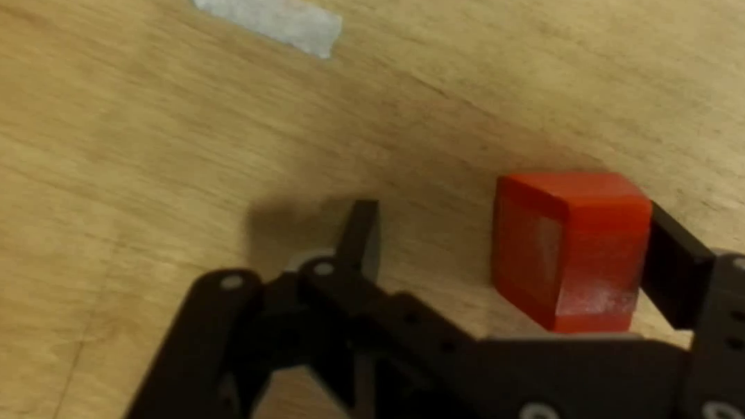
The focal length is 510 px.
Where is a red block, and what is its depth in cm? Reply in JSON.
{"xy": [572, 216], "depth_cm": 13.1}
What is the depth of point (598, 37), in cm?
15.4
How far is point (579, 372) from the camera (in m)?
0.088
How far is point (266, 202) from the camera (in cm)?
15.0
